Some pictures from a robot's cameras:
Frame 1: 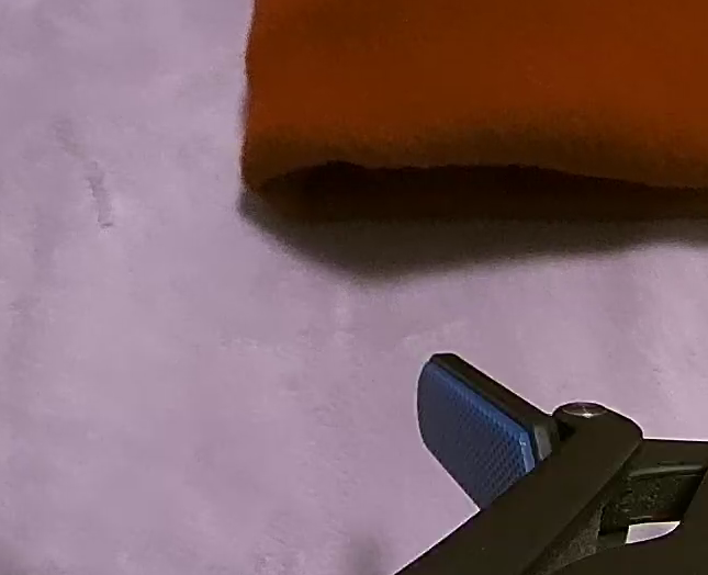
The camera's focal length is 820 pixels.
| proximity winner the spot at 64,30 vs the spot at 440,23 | spot at 440,23 |
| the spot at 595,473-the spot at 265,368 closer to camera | spot at 595,473 |
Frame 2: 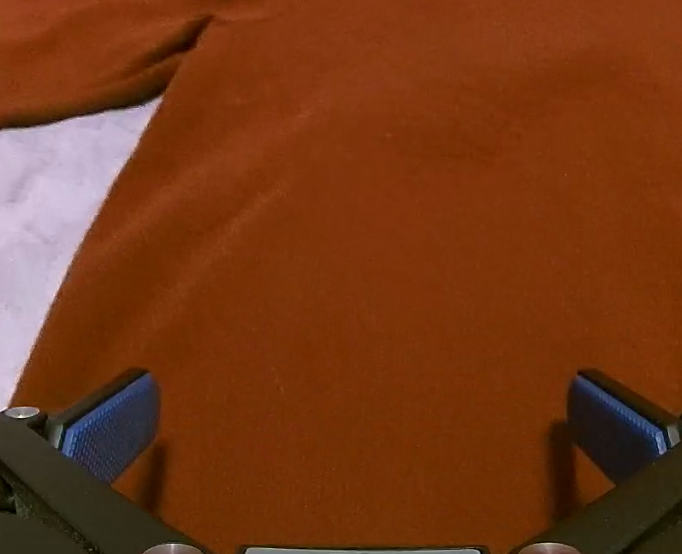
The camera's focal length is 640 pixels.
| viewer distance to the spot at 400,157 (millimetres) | 209 |
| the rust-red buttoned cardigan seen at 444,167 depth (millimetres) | 206 |
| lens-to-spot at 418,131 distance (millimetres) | 214 |
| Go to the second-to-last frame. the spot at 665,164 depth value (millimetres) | 236 |
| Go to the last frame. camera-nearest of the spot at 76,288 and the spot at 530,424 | spot at 530,424 |
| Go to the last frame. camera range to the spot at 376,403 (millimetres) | 170 |
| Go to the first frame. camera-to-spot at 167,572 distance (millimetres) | 214 |
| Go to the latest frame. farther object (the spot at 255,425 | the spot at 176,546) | spot at 255,425 |
